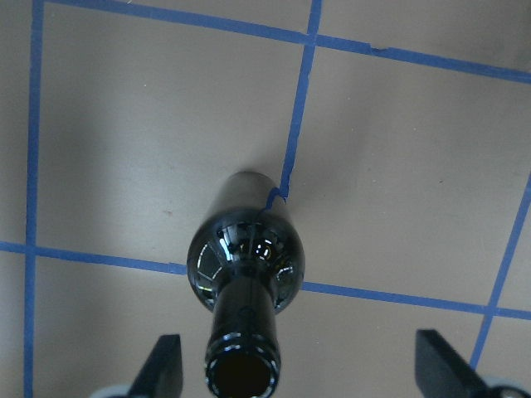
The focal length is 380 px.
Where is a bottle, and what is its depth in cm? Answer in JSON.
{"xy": [246, 256], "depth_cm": 20.8}
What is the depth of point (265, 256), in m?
0.21
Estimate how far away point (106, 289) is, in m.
0.40
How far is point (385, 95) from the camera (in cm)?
35.9
